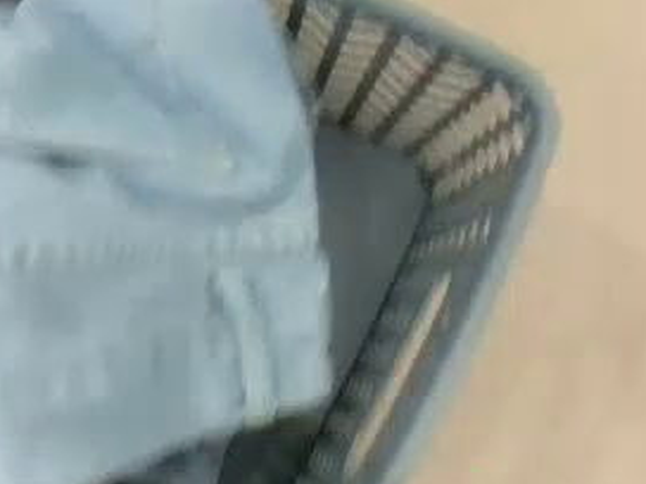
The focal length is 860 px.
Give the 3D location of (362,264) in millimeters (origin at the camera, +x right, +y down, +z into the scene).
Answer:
(18, 10, 391)

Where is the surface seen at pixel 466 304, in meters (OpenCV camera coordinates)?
(0.047, 0.020, 0.279)

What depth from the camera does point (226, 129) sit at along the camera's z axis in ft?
0.971

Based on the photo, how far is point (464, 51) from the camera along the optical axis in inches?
10.92

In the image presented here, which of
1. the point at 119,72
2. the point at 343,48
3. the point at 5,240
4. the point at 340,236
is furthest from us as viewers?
the point at 340,236

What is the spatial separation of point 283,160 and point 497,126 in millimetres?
78

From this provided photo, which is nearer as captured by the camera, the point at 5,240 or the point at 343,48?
the point at 5,240

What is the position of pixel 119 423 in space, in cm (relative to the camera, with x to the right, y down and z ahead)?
(-6.8, 6.2, 28.2)

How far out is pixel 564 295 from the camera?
40.6cm

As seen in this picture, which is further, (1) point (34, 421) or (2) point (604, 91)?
(2) point (604, 91)

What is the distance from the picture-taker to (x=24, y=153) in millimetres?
264

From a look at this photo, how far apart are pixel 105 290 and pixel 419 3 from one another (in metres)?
0.224

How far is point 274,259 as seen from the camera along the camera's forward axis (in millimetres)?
321

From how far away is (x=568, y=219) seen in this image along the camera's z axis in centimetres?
41.1

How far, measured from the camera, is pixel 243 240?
0.313 metres

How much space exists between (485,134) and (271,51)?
0.286 ft

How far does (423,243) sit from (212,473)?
0.448 feet

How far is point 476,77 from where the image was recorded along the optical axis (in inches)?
11.35

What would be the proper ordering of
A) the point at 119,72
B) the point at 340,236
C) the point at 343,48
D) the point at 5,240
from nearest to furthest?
the point at 5,240 → the point at 119,72 → the point at 343,48 → the point at 340,236

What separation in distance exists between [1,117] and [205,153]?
2.84 inches

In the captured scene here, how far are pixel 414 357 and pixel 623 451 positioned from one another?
168 mm

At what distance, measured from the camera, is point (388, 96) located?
0.332 meters
